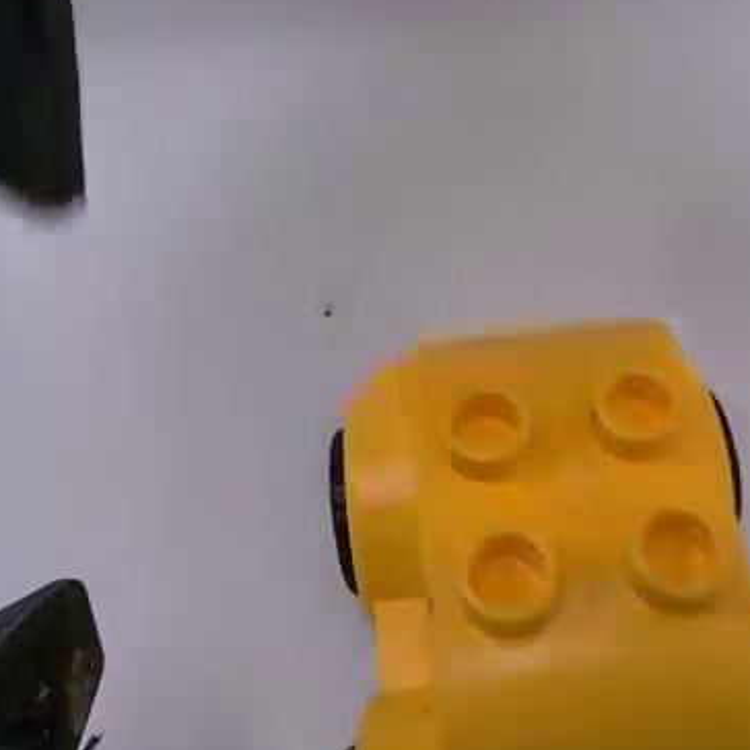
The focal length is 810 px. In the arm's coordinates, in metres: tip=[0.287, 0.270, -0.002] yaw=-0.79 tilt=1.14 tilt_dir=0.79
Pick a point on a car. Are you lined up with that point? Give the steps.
Car: at (619, 730)
Going straight down, the gripper lands at: (492, 623)
Gap right in the picture ≈ 0.012 m
Gap up in the picture ≈ -0.015 m
Picture right, in the arm's axes = (cos(yaw), sin(yaw)) = (cos(-0.79), sin(-0.79)) = (0.704, -0.710)
Picture up, in the arm's axes = (-sin(yaw), cos(yaw)) = (0.710, 0.704)
Move = gap right × picture right + gap up × picture up = 0.012 × (0.704, -0.710) + (-0.015) × (0.710, 0.704) = (-0.002, -0.019) m
Goal = tip + move = (0.287, 0.270) + (-0.002, -0.019) = (0.285, 0.251) m
Distance to move = √((-0.002)² + (-0.019)²) = 0.019 m
Lined up (within 0.02 m)? 0.019 < 0.02, so yes
